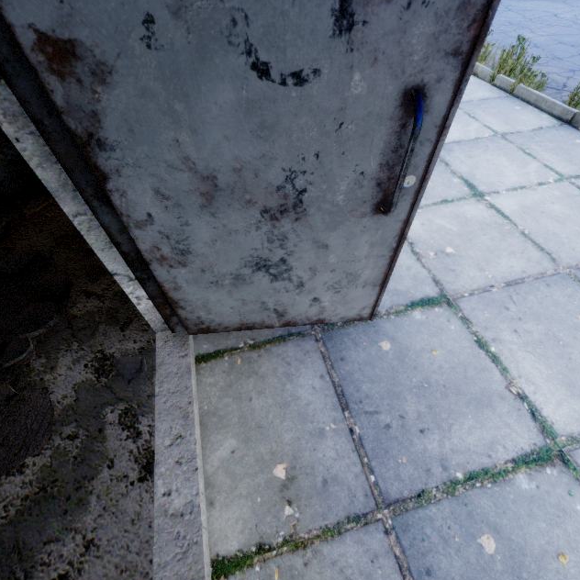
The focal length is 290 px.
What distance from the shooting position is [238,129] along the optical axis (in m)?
0.91

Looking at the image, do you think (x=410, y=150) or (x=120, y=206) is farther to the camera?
(x=120, y=206)

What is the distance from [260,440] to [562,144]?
4567 millimetres

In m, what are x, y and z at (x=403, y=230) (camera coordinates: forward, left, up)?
(1.30, -0.50, 0.26)

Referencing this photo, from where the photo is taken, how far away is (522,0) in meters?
8.59

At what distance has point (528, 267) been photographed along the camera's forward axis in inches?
89.6

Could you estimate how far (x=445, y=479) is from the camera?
1.44m

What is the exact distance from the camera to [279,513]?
1.37 m

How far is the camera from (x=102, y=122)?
86cm

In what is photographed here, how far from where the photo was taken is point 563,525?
4.35 ft

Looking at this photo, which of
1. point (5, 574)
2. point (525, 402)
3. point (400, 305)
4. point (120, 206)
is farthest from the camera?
point (400, 305)

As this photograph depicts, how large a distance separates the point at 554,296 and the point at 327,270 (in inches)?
72.1

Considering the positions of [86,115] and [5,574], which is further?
[5,574]

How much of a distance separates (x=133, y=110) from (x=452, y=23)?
0.88 m

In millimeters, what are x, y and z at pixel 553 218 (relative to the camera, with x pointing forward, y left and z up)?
(2626, -2356, 635)

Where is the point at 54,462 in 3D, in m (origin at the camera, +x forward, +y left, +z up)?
(1.42, 1.14, -0.83)

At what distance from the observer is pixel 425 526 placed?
4.37ft

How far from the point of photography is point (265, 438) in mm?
1563

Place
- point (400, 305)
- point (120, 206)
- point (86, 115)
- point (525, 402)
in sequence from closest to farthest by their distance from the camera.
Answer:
point (86, 115) < point (120, 206) < point (525, 402) < point (400, 305)

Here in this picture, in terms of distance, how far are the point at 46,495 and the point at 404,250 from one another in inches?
104

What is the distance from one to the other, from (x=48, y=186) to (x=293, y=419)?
4.93 ft

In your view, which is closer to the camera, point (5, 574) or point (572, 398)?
point (5, 574)

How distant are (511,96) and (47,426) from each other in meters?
6.35
